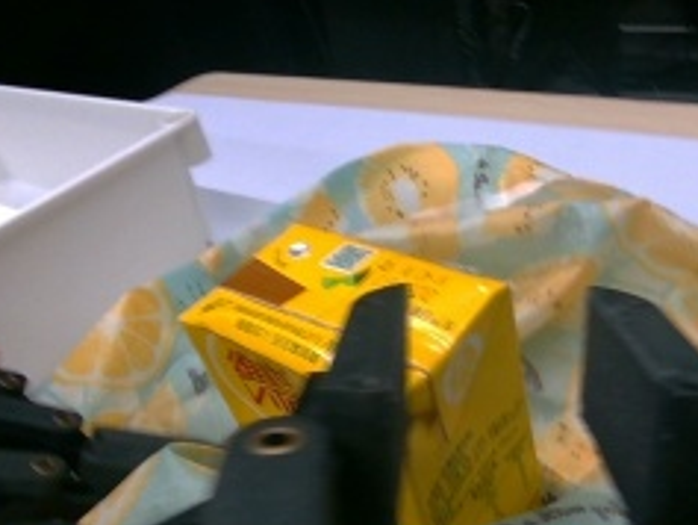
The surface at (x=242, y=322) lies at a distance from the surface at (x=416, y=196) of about 0.12 meters.
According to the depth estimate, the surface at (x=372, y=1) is 1.61 meters from the camera.
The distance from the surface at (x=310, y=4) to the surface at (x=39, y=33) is 0.61 meters.
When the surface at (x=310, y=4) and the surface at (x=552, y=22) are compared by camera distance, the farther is the surface at (x=552, y=22).
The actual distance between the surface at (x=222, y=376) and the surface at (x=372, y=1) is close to 1.61 meters.
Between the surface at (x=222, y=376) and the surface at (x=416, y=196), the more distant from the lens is the surface at (x=416, y=196).
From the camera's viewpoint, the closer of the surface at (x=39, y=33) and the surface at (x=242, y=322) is the surface at (x=242, y=322).
